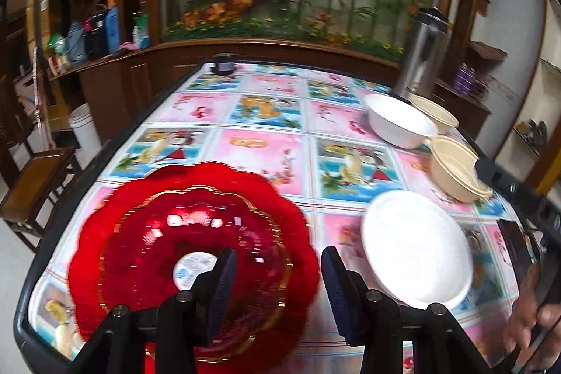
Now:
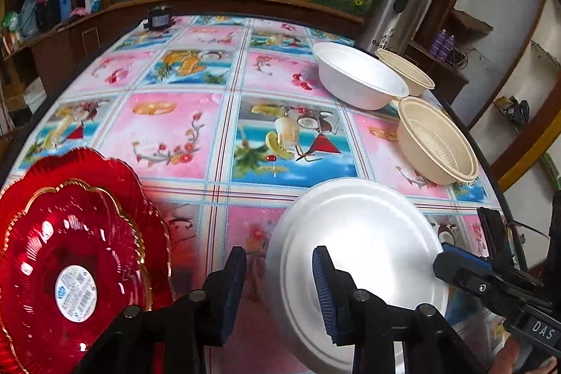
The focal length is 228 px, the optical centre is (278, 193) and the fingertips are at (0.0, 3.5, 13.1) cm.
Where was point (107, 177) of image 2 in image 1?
[238, 185]
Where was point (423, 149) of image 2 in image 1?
[451, 176]
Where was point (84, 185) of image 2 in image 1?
[213, 190]
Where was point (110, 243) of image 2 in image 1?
[240, 233]
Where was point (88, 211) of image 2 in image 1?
[217, 209]
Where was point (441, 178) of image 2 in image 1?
[466, 196]
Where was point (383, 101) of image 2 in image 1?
[418, 141]
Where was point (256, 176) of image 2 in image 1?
[339, 195]
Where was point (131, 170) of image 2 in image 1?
[268, 181]
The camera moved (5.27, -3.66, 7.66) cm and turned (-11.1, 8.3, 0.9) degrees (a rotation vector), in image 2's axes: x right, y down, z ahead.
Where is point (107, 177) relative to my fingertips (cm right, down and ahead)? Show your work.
Same point in image 1: (238, 185)
Lens distortion: too large to triangulate
Depth by eye: about 12.4 cm
Right of the camera: about -11.8 cm
Down from the camera: about -1.1 cm
Offset = (right, down, depth) - fingertips = (-11.8, -1.1, 12.4) - (0.0, 3.5, 13.1) = (-11.8, -4.6, -0.7) cm
If I closed now, would that point be between the fingertips? no
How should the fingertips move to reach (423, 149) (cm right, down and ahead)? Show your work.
Same point in image 1: (451, 176)
Lens distortion: too large to triangulate
Depth by eye: about 20.7 cm
Right of the camera: about 15.7 cm
Down from the camera: about -4.7 cm
Offset = (right, down, depth) - fingertips = (15.7, -4.7, 20.7) - (0.0, 3.5, 13.1) = (15.7, -8.2, 7.6) cm
If I closed now, would that point be between the fingertips? no
